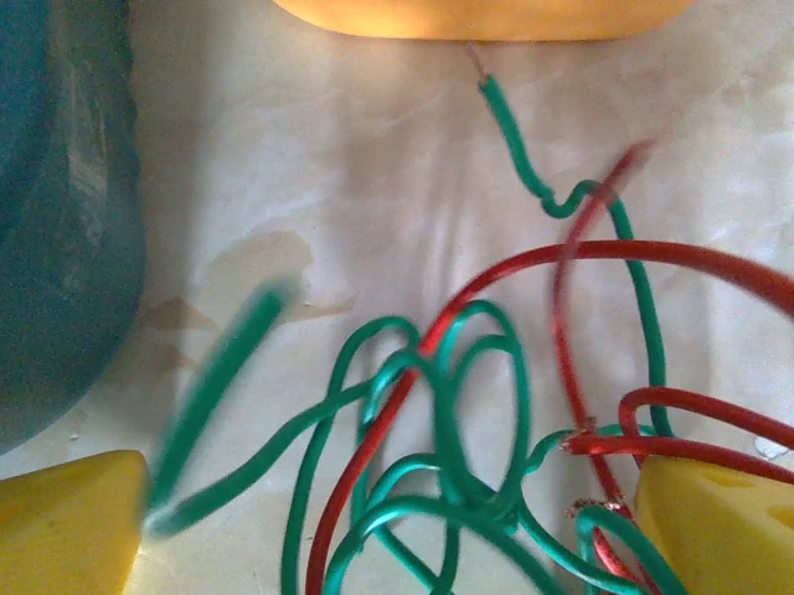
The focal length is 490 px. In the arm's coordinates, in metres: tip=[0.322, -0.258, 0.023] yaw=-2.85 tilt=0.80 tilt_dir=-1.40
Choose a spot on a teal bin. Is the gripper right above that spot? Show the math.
Teal bin: at (72, 251)
Going straight down, the gripper lands at: (387, 478)
Gap right in the image ≈ -0.050 m
Gap up in the image ≈ 0.031 m
Image right, in the arm's axes = (cos(yaw), sin(yaw)) = (cos(-2.85), sin(-2.85)) = (-0.958, -0.287)
Image up, in the arm's axes = (-sin(yaw), cos(yaw)) = (0.287, -0.958)
Move = gap right · image right + gap up · image up = -0.050 · (-0.958, -0.287) + 0.031 · (0.287, -0.958) = (0.057, -0.015) m
New position = tip + move = (0.322, -0.258) + (0.057, -0.015) = (0.379, -0.273) m
Distance to move = √(0.057² + (-0.015)²) = 0.059 m
Lined up (within 0.02 m)? 0.059 ≥ 0.02, so no
